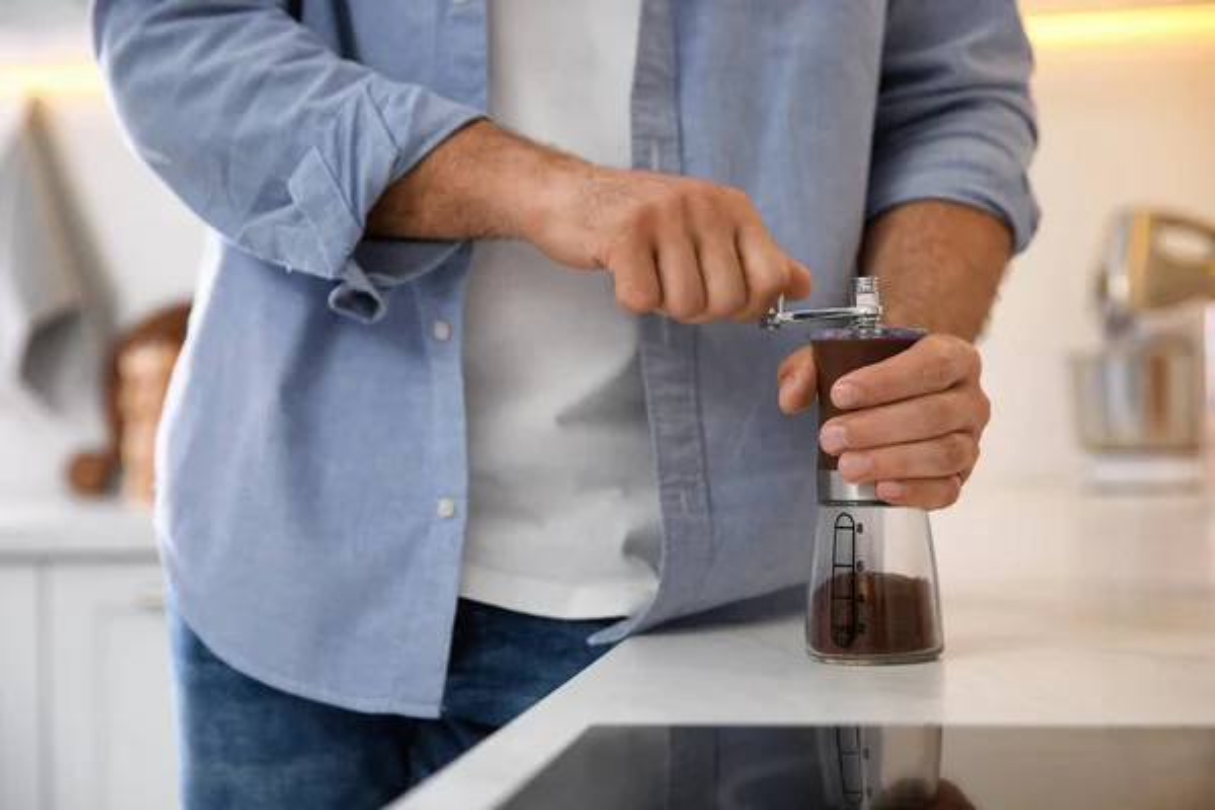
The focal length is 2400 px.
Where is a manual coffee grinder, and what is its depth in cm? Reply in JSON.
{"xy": [857, 521], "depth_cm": 116.2}
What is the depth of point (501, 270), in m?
1.328
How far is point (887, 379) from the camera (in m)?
1.142
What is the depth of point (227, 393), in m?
1.361
